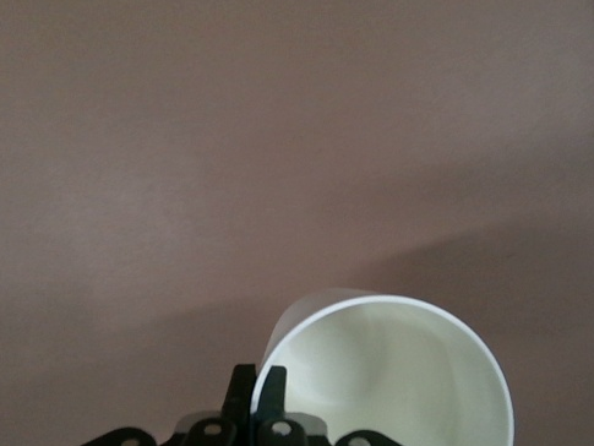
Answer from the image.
Estimate how far from the lens the cup at (401, 386) is. In mm, please. No need to be exact. Number only.
203

Who's closer to the camera, the spot at (63, 71) or the spot at (391, 375)?
spot at (391, 375)

which is deeper the spot at (158, 425) or the spot at (293, 400)
spot at (158, 425)

Give the 3D distance separating the cup at (401, 386) and the spot at (158, 425). In mm, please. No need to be exact. Number only.
204

If you stretched a string from the spot at (563, 202) straight to the spot at (12, 304), how long would it be (mm)? No need to be exact. Number only.
382

